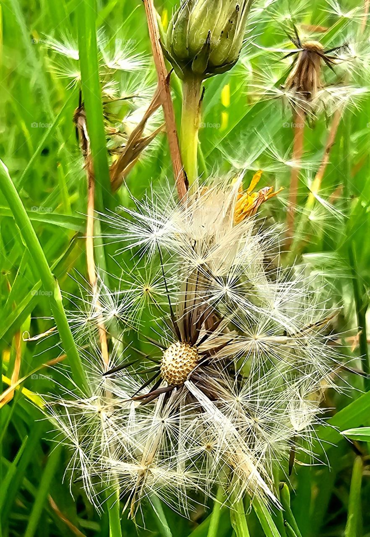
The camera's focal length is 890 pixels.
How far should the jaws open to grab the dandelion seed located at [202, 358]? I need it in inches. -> 1.8
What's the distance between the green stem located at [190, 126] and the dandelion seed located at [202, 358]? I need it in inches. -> 1.3
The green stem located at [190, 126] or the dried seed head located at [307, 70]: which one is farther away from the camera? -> dried seed head
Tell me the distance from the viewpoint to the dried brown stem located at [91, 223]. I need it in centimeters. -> 13.6
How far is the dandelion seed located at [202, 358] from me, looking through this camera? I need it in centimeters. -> 11.9
